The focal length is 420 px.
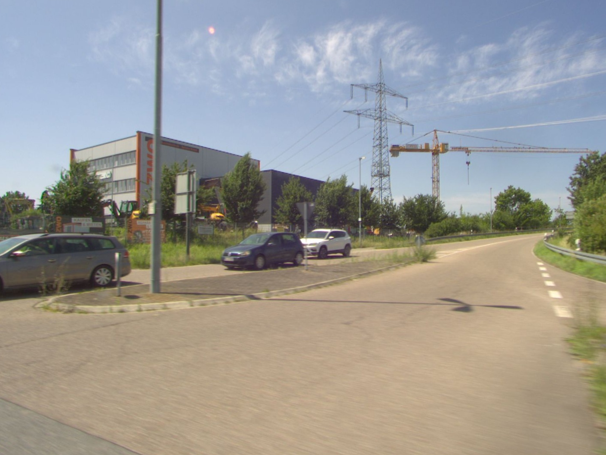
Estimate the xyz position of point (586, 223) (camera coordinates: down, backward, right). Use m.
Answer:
(-0.31, -29.91, 20.52)

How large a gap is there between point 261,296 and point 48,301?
449 cm

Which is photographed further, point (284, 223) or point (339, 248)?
point (284, 223)

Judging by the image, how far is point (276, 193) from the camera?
181ft

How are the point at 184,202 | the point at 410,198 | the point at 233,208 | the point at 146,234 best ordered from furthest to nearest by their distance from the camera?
the point at 410,198, the point at 233,208, the point at 146,234, the point at 184,202

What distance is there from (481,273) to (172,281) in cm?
1227

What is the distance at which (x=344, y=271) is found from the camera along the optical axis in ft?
51.0

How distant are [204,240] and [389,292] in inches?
1153

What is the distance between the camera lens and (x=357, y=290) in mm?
11561

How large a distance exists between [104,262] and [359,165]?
30.0 m

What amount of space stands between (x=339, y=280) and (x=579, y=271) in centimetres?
1135

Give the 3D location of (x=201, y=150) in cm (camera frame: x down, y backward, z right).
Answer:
(-1101, -6298, -1498)

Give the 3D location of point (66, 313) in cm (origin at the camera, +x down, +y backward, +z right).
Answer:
(156, -811, -446)

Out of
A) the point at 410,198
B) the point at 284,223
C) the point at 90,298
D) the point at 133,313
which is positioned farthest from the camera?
the point at 410,198

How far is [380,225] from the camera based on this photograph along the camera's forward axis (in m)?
62.9

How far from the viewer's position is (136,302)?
8.93 metres

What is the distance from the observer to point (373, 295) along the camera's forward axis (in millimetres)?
10802

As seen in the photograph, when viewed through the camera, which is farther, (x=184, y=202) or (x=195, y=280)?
(x=184, y=202)

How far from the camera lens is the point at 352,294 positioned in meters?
10.7

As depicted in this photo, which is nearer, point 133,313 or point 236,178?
point 133,313

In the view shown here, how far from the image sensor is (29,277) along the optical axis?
10.3m

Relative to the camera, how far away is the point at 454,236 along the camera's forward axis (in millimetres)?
61522

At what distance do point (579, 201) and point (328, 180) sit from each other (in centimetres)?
2646
